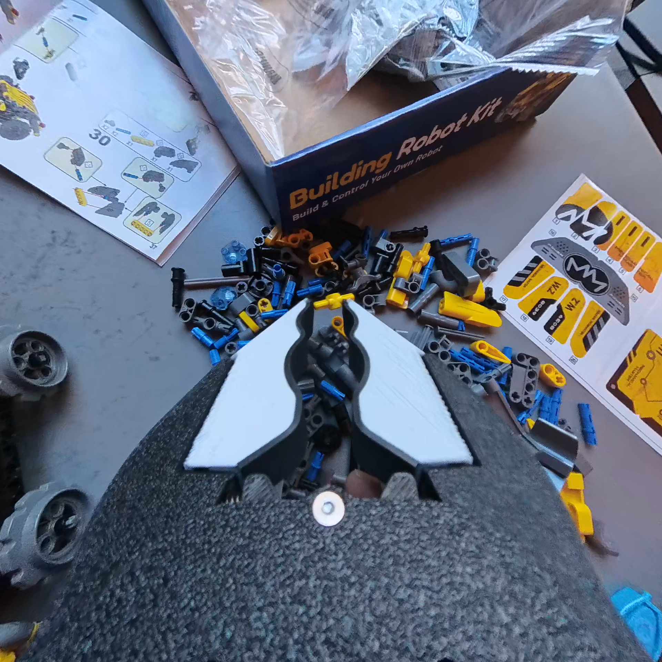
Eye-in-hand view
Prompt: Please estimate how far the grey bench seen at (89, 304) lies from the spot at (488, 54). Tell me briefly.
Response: 264 millimeters

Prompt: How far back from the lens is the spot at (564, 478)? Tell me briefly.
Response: 150 millimeters from the camera.

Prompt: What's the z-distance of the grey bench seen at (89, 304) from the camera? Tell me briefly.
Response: It's about 167 millimeters away.

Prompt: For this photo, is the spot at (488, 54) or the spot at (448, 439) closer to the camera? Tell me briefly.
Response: The closer one is the spot at (448, 439).

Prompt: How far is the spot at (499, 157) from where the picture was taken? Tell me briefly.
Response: Depth: 204 millimeters.

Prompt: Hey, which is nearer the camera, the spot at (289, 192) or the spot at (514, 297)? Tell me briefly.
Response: The spot at (289, 192) is nearer.

